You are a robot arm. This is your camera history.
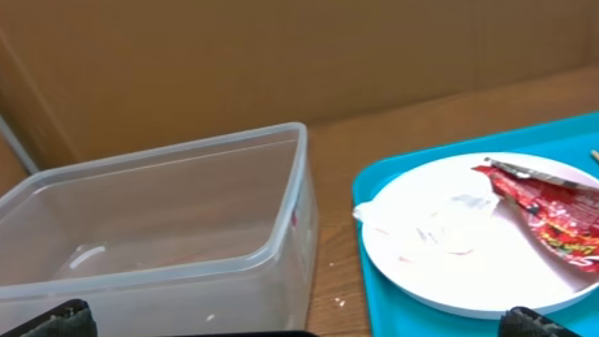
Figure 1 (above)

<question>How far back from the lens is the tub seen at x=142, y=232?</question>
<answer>46.6 cm</answer>
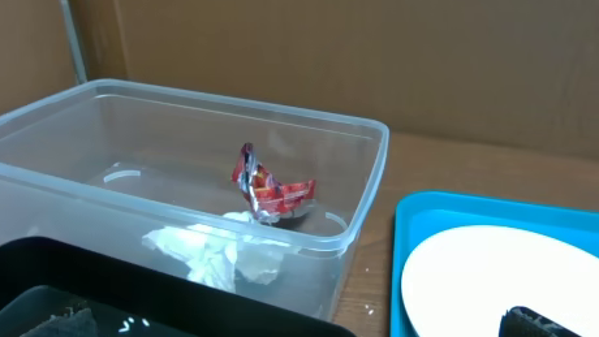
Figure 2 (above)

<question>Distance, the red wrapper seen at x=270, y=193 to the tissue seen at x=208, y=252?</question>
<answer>8.0 cm</answer>
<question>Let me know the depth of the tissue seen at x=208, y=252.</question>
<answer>27.2 cm</answer>
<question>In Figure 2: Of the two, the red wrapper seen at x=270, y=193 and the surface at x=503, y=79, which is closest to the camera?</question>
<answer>The red wrapper seen at x=270, y=193</answer>
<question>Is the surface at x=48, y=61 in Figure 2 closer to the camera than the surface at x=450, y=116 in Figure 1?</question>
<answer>No</answer>
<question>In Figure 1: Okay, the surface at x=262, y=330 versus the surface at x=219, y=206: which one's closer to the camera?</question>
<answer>The surface at x=262, y=330</answer>
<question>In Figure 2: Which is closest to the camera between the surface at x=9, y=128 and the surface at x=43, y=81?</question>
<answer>The surface at x=9, y=128</answer>
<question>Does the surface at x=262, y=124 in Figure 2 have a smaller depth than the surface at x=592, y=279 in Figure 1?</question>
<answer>No</answer>
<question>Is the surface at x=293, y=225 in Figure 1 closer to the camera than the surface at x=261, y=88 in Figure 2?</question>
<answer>Yes</answer>
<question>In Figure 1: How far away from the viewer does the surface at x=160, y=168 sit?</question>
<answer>42.5 cm</answer>
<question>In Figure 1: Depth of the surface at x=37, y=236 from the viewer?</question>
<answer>44.0 cm</answer>
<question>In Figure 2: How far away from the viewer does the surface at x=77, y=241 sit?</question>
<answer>31.2 cm</answer>
